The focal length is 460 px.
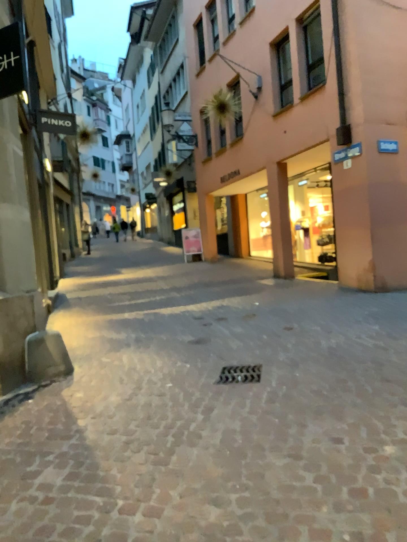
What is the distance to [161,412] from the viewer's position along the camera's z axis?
10.4 feet

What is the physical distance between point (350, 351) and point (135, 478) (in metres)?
2.55

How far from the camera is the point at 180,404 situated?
3.31 m

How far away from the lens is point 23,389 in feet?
12.3

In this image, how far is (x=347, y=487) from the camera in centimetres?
213

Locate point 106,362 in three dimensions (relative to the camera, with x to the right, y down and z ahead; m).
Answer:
(-0.94, 0.95, 4.44)

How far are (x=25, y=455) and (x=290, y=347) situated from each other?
2726 mm

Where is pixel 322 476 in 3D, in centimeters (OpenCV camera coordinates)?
(59, 104, 223)

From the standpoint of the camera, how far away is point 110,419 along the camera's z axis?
10.3ft

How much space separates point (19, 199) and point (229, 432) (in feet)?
9.70

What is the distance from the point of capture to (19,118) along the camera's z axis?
432 centimetres

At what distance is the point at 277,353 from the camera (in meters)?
4.43

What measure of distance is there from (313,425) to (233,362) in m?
1.54

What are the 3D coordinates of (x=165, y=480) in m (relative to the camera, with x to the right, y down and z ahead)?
(-0.19, 1.11, 2.34)

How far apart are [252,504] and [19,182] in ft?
11.7

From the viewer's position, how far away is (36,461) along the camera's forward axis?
2.63 meters

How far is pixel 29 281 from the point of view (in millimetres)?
4367
